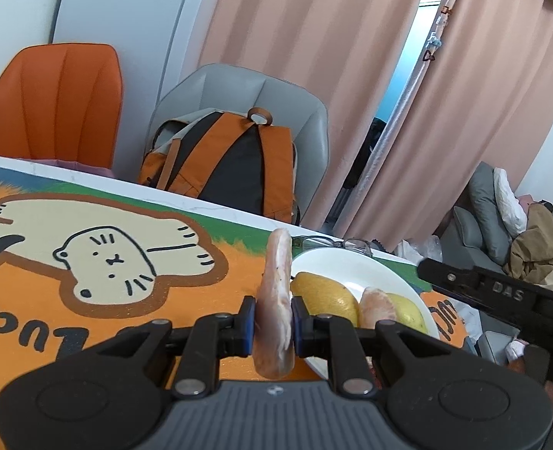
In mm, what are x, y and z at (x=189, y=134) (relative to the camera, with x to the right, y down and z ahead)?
(-203, -213, 626)

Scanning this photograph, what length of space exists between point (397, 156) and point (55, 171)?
1.590 m

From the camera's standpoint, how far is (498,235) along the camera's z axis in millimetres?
1521

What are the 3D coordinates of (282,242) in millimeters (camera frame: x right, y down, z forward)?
(4, 10, 164)

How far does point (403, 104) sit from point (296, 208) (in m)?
1.083

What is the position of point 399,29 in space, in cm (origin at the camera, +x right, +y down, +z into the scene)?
(63.2, -100.6, 111.5)

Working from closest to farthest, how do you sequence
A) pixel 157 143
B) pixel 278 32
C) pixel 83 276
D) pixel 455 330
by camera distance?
1. pixel 83 276
2. pixel 455 330
3. pixel 157 143
4. pixel 278 32

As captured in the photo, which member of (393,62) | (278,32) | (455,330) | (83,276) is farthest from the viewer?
(393,62)

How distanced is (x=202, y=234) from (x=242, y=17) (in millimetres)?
1218

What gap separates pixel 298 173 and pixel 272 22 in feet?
3.020

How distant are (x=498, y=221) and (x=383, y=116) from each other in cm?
109.5

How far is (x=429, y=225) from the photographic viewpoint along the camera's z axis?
1884 mm

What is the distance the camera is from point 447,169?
1.596m

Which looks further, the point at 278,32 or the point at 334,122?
the point at 334,122

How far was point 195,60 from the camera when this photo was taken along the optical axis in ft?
3.456

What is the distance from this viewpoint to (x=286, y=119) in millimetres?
713

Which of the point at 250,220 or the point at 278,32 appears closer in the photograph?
the point at 250,220

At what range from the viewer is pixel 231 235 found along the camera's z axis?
0.375 m

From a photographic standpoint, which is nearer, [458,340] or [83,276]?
[83,276]

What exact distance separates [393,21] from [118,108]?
132.0cm

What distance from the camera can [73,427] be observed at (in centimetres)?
3.6

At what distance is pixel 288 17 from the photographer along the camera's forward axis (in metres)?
1.084

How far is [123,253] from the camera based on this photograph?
28.4cm
